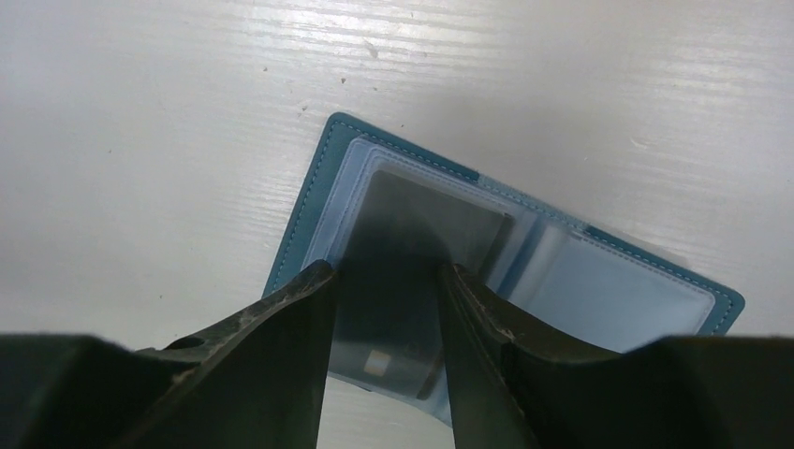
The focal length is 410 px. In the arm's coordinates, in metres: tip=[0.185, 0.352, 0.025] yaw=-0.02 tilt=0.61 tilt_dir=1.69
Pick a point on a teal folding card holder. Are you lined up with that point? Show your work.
Teal folding card holder: at (580, 281)
Spot straight below the gripper: (389, 264)
Offset right in the picture ≈ 0.075 m
Offset up in the picture ≈ -0.004 m
Picture right, in the arm's axes = (cos(yaw), sin(yaw)) = (cos(-0.02), sin(-0.02)) = (1.000, -0.020)
Picture up, in the arm's axes = (-sin(yaw), cos(yaw)) = (0.020, 1.000)
Move = offset right × picture right + offset up × picture up = 0.075 × (1.000, -0.020) + (-0.004) × (0.020, 1.000) = (0.075, -0.005) m
New position = tip + move = (0.185, 0.352) + (0.075, -0.005) = (0.260, 0.347) m
Distance to move = √(0.075² + (-0.005)²) = 0.075 m
Lined up (within 0.02 m)? 0.075 ≥ 0.02, so no
